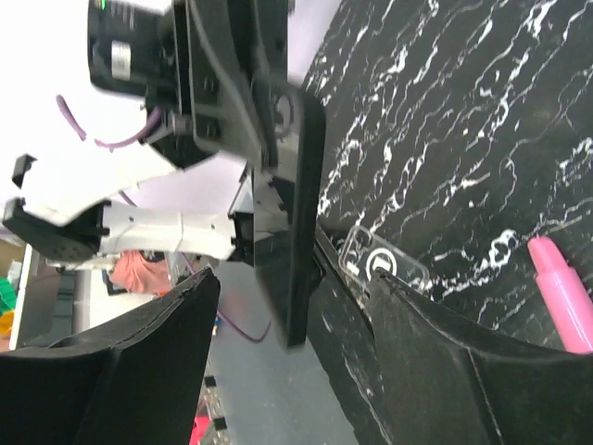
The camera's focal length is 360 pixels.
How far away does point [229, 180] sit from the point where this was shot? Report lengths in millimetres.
Close to 926 mm.

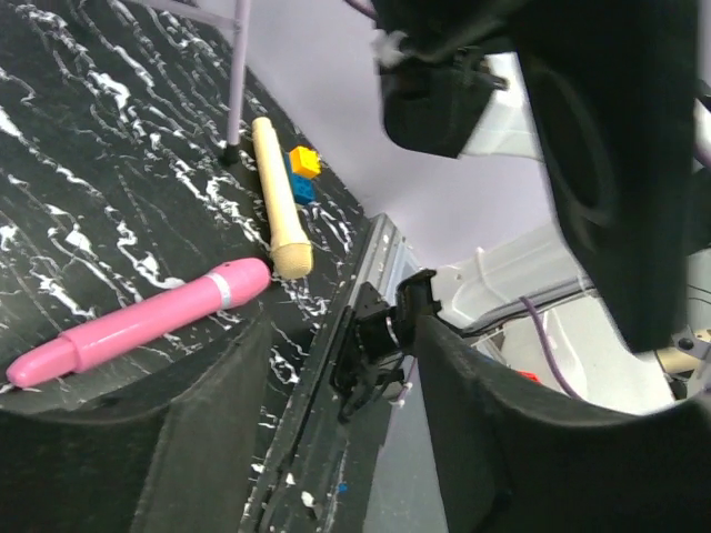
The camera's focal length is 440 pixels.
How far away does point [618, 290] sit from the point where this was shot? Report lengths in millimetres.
Close to 135 mm.

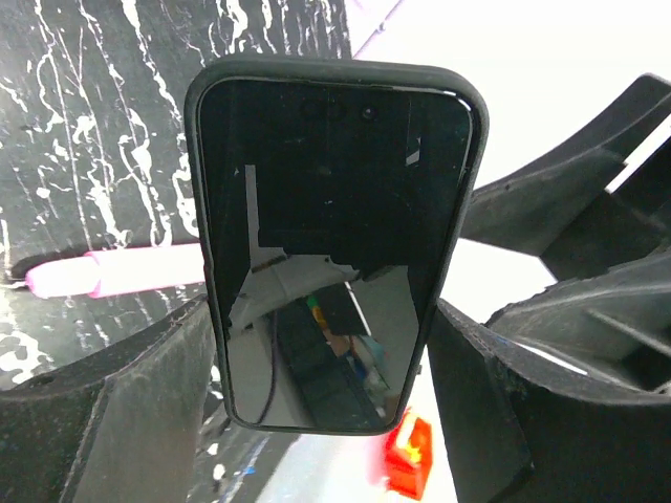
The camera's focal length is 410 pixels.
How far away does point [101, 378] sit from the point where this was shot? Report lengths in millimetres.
Close to 74 mm.

